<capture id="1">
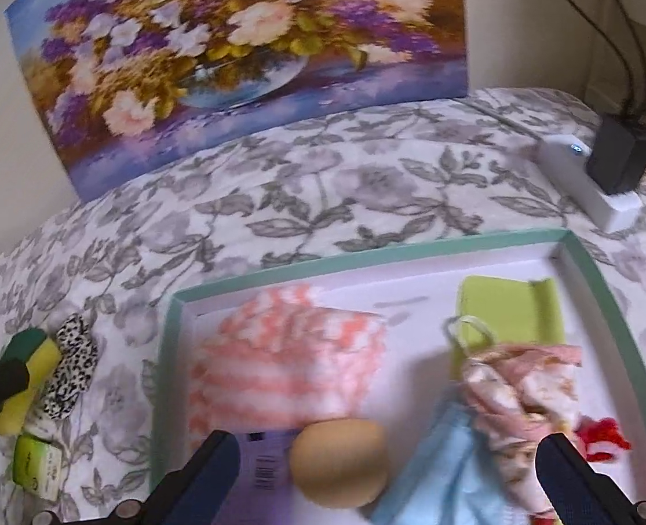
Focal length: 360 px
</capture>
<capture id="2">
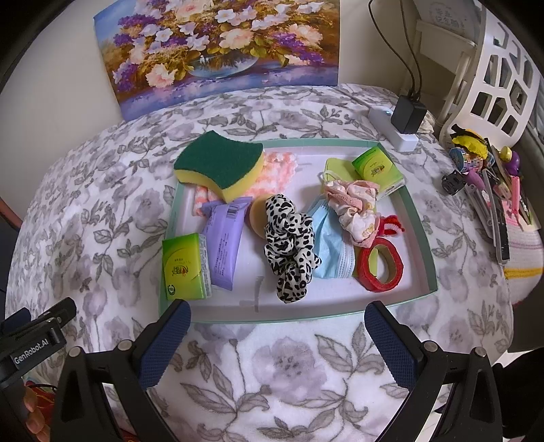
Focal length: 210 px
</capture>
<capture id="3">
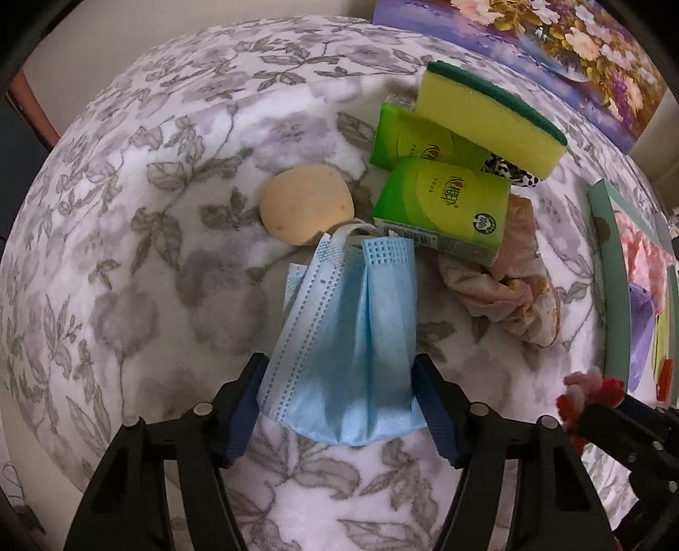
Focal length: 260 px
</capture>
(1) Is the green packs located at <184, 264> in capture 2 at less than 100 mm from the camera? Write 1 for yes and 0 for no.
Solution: 0
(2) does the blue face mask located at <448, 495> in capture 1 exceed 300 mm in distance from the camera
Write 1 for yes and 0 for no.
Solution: 0
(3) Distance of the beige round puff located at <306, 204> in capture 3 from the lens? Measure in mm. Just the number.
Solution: 124
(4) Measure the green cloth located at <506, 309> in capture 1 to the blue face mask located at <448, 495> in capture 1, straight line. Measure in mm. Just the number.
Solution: 126
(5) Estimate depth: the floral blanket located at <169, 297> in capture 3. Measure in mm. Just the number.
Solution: 125
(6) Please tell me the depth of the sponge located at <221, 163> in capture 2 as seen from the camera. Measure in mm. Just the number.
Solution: 210
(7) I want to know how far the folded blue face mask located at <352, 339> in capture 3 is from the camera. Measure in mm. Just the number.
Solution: 101
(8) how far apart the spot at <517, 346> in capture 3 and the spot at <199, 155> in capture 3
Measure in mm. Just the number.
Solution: 247
